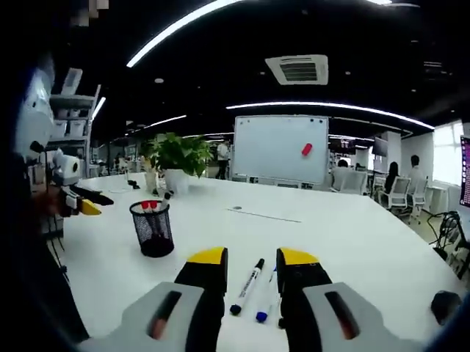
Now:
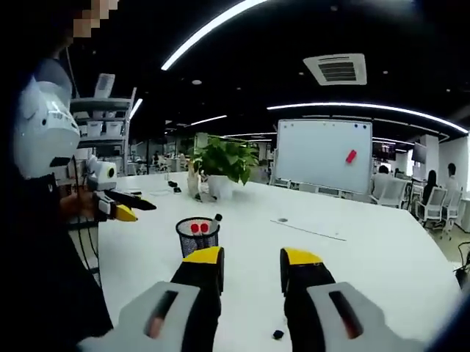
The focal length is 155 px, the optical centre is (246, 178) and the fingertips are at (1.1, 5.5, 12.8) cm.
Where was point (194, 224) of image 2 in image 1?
[145, 201]
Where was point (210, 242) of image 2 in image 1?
[161, 220]
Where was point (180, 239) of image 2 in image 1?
[134, 219]
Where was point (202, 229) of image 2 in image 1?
[151, 206]
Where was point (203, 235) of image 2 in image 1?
[154, 213]
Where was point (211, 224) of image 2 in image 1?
[161, 203]
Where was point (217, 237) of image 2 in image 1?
[168, 216]
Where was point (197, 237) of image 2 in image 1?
[149, 215]
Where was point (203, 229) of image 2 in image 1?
[152, 206]
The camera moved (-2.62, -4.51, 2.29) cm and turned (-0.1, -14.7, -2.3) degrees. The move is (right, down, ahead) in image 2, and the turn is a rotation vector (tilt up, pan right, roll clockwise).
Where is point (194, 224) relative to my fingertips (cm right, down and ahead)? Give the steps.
Match in image 1: (145, 201)
Lens distortion: significant, but it mostly cancels in the depth
Corrected for the turn = (145, 201) rotated by (0.1, 14.7, 2.3) degrees = (194, 195)
Parallax in y = 195 - 224 = -29 px
Pixels from centre = 195 - 178 = 17 px
Depth = (focal length * move down - pixels from centre * move ahead) / parallax = (155 * (-4.51) - 17 * 2.29) / (-29) = (-699.05 - 38.93) / (-29) = -737.98 / (-29) = 25.4 cm
Right of the camera ≈ -9.2 cm
Down from the camera ≈ 8.1 cm
From the fingertips = (right, down, depth) - fingertips = (-9.2, 8.1, 25.4) - (1.1, 5.5, 12.8) = (-10.3, 2.6, 12.6) cm
Between the fingers? no
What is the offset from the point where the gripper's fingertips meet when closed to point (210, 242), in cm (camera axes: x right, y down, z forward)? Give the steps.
Match in image 1: (161, 220)
Lens distortion: significant, but it mostly cancels in the depth
Corrected for the turn = (161, 220) rotated by (0.1, 14.7, 2.3) degrees = (206, 213)
Parallax in y = 213 - 242 = -29 px
Pixels from centre = 213 - 178 = 35 px
Depth = (focal length * move down - pixels from centre * move ahead) / parallax = (155 * (-4.51) - 35 * 2.29) / (-29) = (-699.05 - 80.15) / (-29) = -779.2 / (-29) = 26.9 cm
Right of the camera ≈ -6.7 cm
Down from the camera ≈ 12.0 cm
From the fingertips = (right, down, depth) - fingertips = (-6.7, 12.0, 26.9) - (1.1, 5.5, 12.8) = (-7.8, 6.5, 14.1) cm
Between the fingers? no
